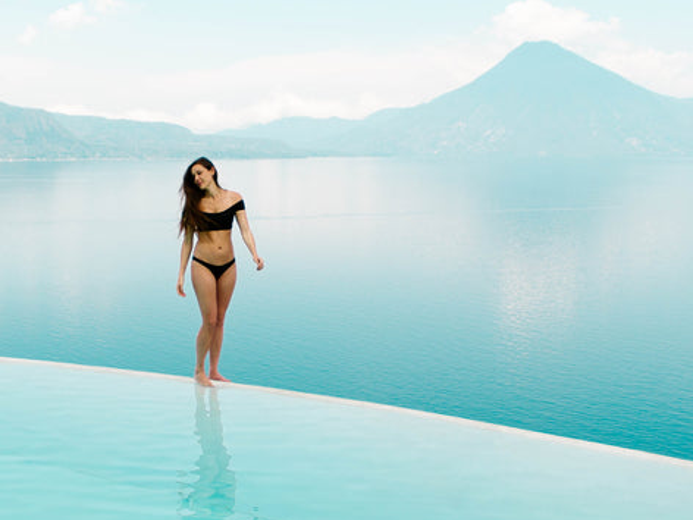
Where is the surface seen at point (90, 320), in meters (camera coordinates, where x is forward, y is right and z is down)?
(34.17, -10.58, 2.54)

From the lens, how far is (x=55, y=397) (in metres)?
8.52

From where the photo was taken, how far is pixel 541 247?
63811 millimetres

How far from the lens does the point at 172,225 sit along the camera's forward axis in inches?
2662

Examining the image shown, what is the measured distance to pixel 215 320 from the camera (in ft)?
28.2

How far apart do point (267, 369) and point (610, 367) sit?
1256 cm

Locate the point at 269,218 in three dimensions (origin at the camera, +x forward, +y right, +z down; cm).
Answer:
(7620, -705, -375)

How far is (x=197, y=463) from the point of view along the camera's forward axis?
22.1ft

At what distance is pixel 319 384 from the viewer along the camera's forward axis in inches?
1080

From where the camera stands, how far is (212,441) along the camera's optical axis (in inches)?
287

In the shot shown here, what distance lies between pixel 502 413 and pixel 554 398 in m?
2.49

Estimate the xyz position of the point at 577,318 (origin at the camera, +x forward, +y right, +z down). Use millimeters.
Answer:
(40785, 10170, 2558)

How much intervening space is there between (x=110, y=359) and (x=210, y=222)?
22.5 meters

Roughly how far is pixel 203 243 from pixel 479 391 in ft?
72.8

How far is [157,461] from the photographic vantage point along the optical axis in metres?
6.71

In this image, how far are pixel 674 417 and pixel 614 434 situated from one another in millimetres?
2608

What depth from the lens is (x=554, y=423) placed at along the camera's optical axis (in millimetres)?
26281
